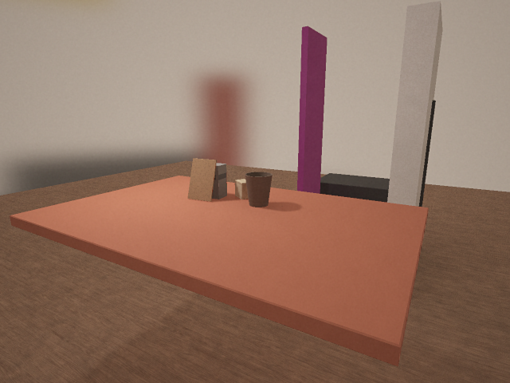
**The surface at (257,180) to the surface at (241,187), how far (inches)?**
4.6

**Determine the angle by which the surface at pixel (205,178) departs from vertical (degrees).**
18

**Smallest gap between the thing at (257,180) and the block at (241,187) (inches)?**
1.5

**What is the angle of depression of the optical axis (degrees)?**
14

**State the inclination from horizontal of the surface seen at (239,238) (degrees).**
0

